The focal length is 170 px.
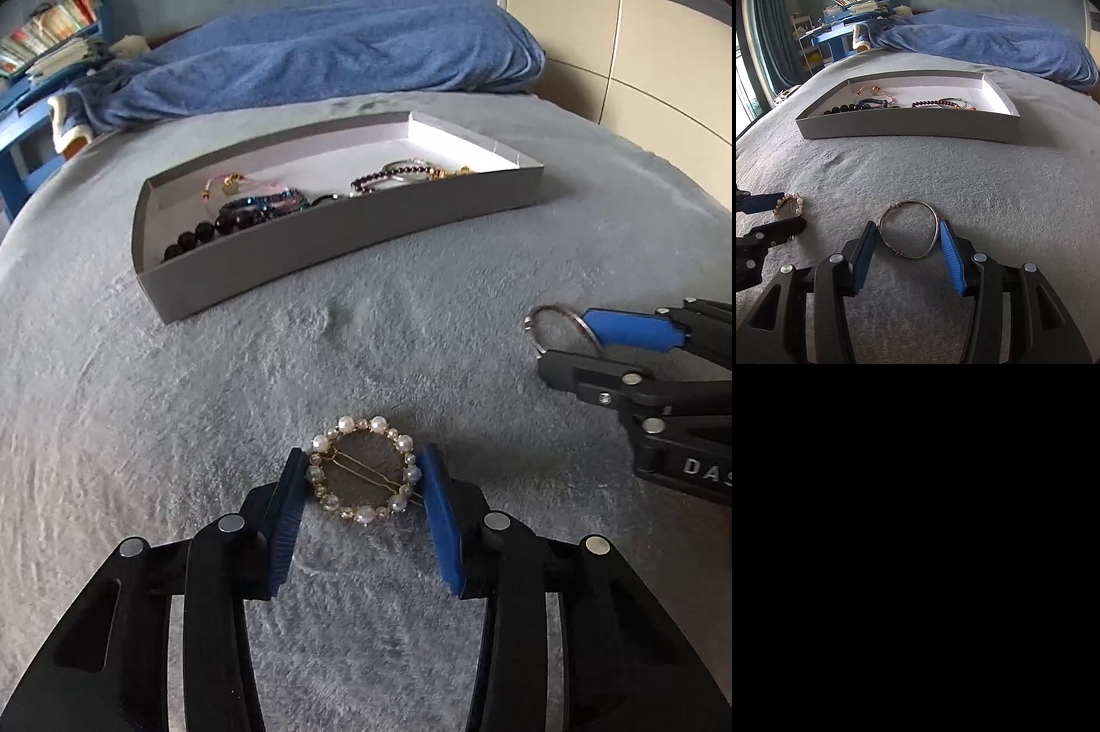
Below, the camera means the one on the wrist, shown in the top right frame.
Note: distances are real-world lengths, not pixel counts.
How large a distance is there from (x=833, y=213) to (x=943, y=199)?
93 mm

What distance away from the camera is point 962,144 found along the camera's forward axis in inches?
7.19

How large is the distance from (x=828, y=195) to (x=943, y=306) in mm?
132

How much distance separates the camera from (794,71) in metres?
1.26

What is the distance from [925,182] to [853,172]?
0.07 m

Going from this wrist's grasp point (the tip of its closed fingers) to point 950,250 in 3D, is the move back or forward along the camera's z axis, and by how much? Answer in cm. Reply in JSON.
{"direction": "back", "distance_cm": 4.0}

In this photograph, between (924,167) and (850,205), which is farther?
(924,167)

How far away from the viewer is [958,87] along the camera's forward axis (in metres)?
0.30

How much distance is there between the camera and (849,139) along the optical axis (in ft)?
0.66

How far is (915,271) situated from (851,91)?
369 mm

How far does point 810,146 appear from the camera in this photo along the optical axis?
7.93 inches

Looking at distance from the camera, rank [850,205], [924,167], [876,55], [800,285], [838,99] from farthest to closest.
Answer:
[876,55] → [838,99] → [924,167] → [850,205] → [800,285]

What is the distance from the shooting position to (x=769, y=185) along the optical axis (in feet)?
0.51

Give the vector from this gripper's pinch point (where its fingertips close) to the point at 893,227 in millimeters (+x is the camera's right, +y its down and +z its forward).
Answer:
(-10, -4, -6)

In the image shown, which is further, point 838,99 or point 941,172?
point 838,99

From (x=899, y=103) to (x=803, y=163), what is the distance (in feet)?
0.57

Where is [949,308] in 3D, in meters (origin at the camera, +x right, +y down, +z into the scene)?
(0.020, 0.076, 0.083)

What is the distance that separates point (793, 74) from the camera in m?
1.25

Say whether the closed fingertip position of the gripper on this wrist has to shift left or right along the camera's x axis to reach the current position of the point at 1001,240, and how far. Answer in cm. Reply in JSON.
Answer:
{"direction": "right", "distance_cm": 6.9}

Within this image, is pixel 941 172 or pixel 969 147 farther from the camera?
pixel 969 147

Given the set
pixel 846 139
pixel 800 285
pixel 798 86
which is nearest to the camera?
pixel 800 285

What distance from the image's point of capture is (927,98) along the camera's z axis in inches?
10.48

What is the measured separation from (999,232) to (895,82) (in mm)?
326

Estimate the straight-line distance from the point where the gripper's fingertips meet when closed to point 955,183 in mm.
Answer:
57

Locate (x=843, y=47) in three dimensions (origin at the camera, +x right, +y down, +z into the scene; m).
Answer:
(-0.797, -1.510, 1.336)

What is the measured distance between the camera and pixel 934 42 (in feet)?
2.18

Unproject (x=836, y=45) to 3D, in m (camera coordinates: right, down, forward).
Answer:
(-0.835, -1.461, 1.240)
